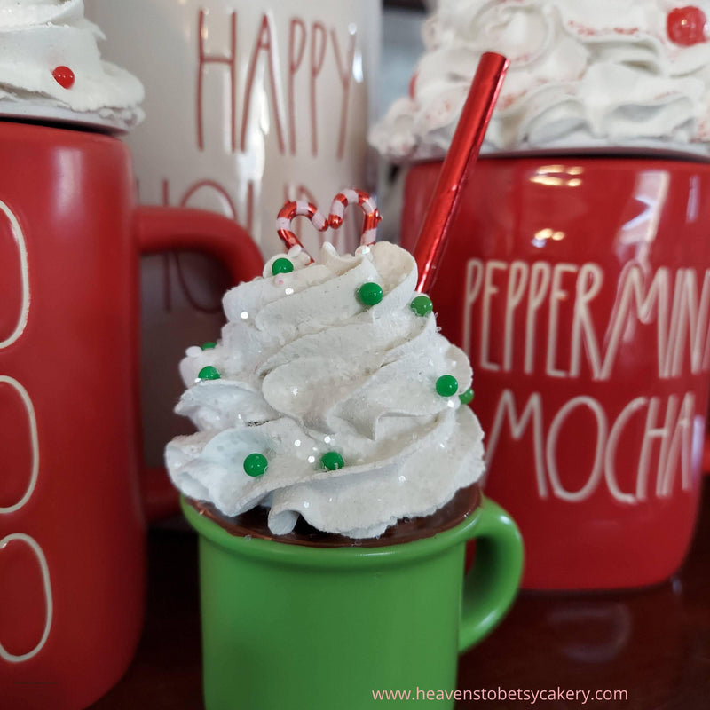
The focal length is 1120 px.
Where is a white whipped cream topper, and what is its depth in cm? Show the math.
Pixel: (327, 396)
Opposite edges: (192, 497), (431, 313)
Size in the image = sqrt((431 - 192)**2 + (497 - 313)**2) = 302 px
True size ~ 6.0 cm
Distance from the camera = focal length * true size / size in the image = 1120 * 6.0 / 302 = 22.3 cm
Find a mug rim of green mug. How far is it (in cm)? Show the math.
Pixel: (332, 554)
Opposite edges: (188, 522), (470, 538)
Size in the image = sqrt((470 - 188)**2 + (538 - 522)**2) = 282 px
True size ~ 5.3 cm
Distance from the camera = focal length * true size / size in the image = 1120 * 5.3 / 282 = 21.0 cm
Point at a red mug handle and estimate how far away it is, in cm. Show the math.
Pixel: (210, 243)
Opposite edges: (157, 517), (202, 211)
Size in the image = sqrt((202 - 157)**2 + (517 - 211)**2) = 309 px
True size ~ 7.5 cm
Distance from the camera = focal length * true size / size in the image = 1120 * 7.5 / 309 = 27.2 cm
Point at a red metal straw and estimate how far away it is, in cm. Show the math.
Pixel: (459, 163)
Opposite edges: (418, 289), (496, 55)
Size in the image = sqrt((496 - 418)**2 + (289 - 55)**2) = 247 px
True size ~ 5.6 cm
Distance from the camera = focal length * true size / size in the image = 1120 * 5.6 / 247 = 25.4 cm
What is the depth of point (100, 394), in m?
0.24
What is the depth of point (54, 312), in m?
0.23
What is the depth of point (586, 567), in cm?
29.3
